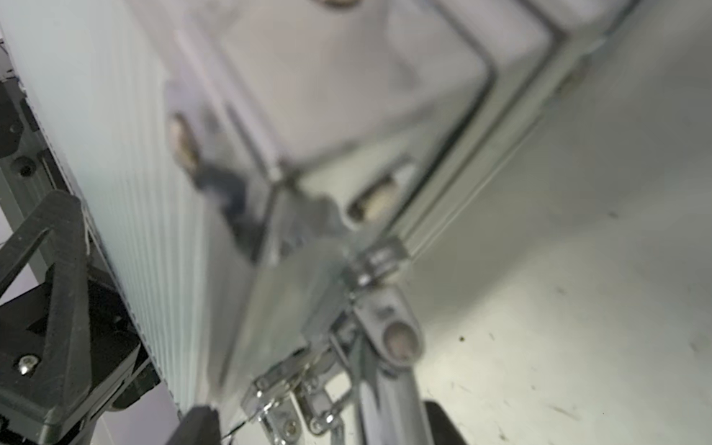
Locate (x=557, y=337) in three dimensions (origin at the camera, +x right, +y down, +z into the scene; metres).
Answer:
(0.044, 0.023, 0.118)

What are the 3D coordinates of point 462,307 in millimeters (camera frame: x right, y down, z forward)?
(28, 20, 139)

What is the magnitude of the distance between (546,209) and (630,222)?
16 mm

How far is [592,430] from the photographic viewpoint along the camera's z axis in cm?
12.3

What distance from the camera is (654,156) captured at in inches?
3.23

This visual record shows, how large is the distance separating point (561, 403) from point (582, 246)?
0.144 feet

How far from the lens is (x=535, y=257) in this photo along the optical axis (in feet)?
0.364

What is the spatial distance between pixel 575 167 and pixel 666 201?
1.5 centimetres

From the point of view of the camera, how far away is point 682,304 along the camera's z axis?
0.300 feet

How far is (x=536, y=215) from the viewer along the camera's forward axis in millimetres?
106

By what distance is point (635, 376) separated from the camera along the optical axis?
106mm

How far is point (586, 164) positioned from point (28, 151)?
0.386m

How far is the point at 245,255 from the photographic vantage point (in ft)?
0.188

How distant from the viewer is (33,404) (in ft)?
0.660

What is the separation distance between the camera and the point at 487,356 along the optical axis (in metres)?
0.140

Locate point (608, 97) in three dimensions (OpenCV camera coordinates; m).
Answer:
(0.041, -0.020, 0.082)

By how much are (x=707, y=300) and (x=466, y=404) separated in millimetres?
84
